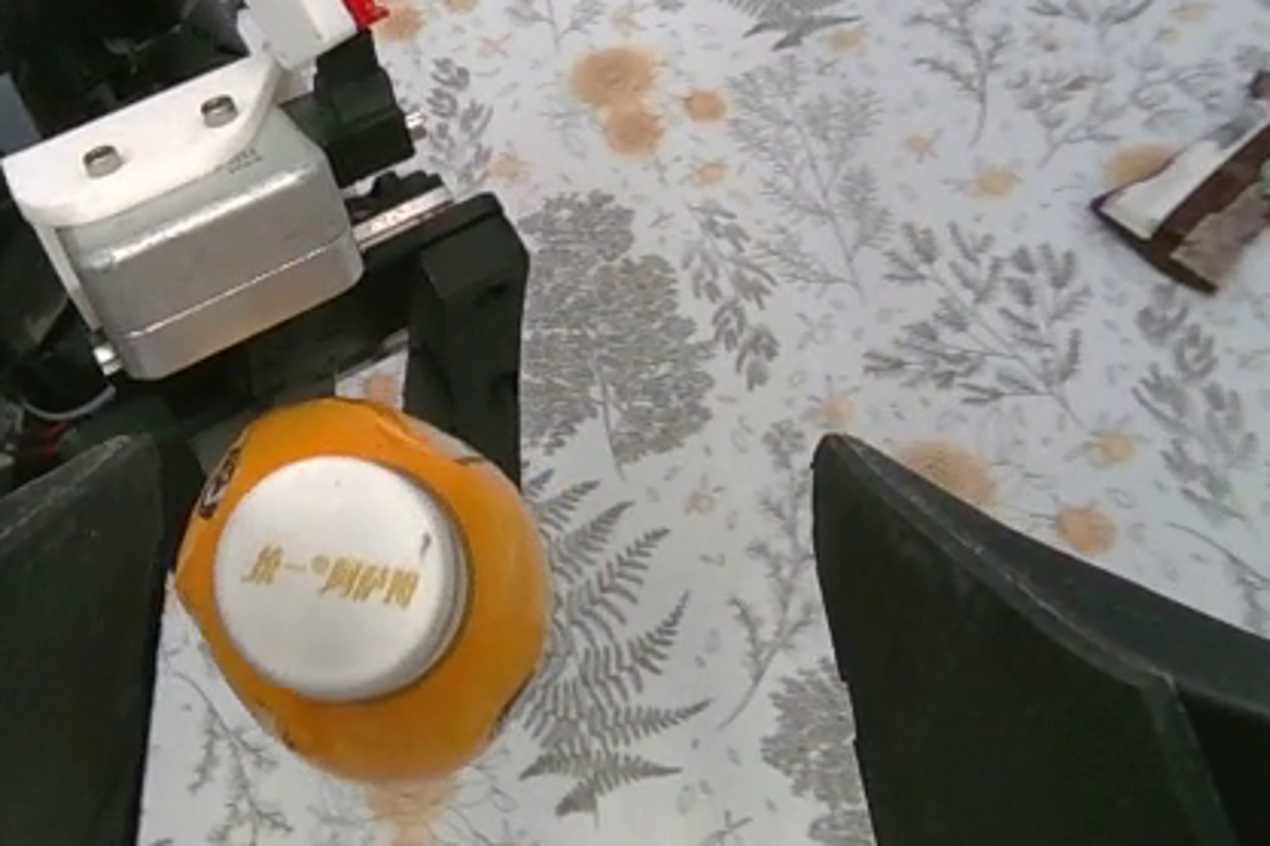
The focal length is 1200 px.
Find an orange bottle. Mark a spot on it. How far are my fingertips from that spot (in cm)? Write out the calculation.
Where the fingertips would meet: pixel (483, 465), depth ~ 14.9 cm
Orange bottle: pixel (360, 573), depth ~ 16.6 cm
Ahead = object depth - fingertip depth = 16.6 - 14.9 = 1.7 cm
Right of the fingertips ~ -1.7 cm
Down from the fingertips ~ 1.7 cm
Straight-line distance = sqrt(ahead**2 + right**2 + down**2) = sqrt(1.7**2 + (-1.7)**2 + 1.7**2) = 2.9 cm
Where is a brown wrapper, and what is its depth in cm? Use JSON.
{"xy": [1195, 214], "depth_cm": 49.4}
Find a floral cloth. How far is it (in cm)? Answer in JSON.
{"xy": [802, 138], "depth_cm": 59.2}
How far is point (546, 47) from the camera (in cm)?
66.8
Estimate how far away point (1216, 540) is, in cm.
44.4
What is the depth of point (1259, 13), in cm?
56.8
